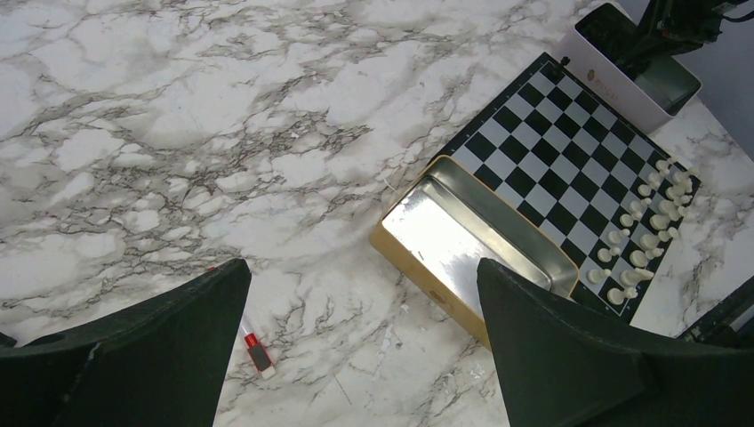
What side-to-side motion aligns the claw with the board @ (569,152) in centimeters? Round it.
right by 25

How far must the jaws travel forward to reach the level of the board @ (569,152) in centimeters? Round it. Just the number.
30

